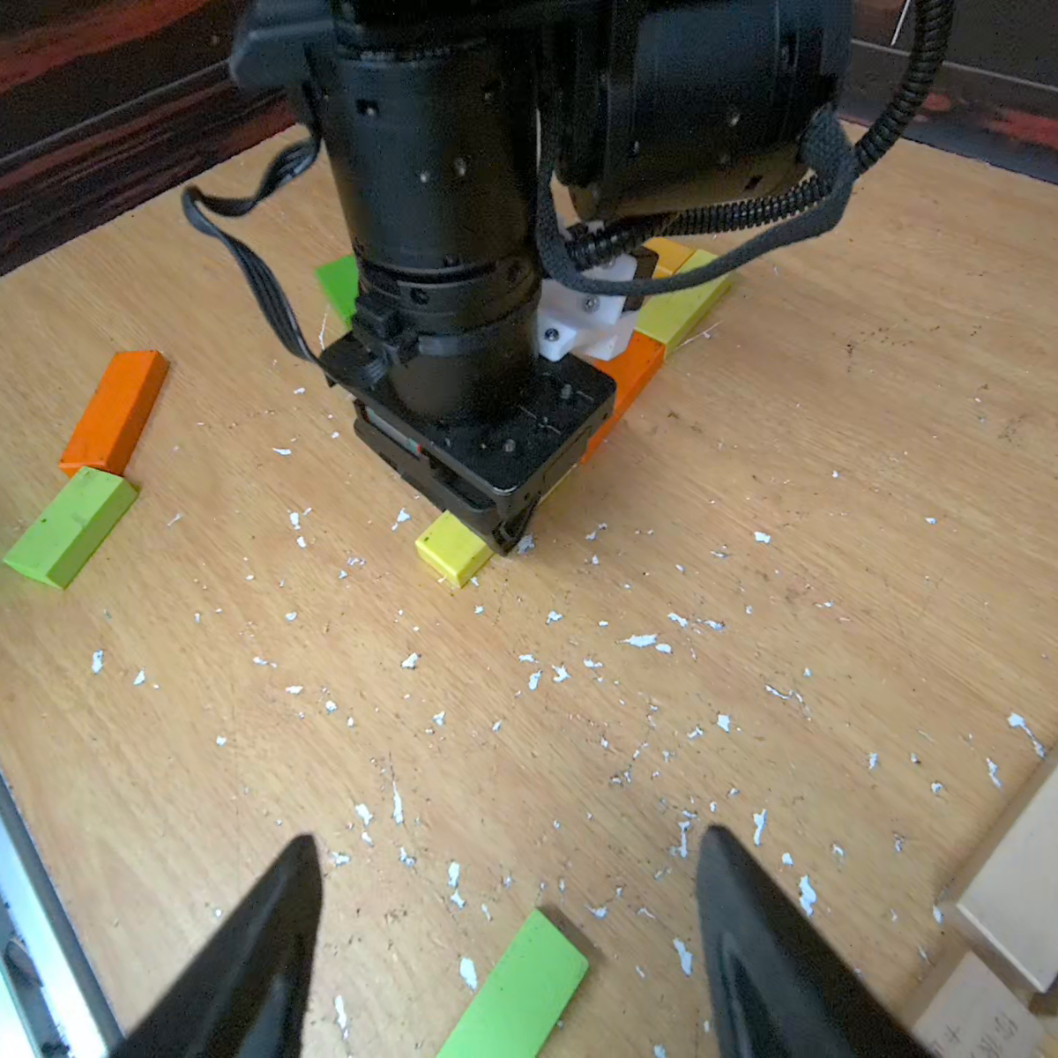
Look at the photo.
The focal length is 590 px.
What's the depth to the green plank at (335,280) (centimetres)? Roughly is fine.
Roughly 41 centimetres from the viewpoint.
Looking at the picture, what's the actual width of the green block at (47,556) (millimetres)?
Somewhere near 34 millimetres.
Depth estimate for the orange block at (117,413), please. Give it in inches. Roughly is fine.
Somewhere near 14 inches.
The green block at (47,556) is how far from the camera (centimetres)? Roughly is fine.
Depth: 30 centimetres.
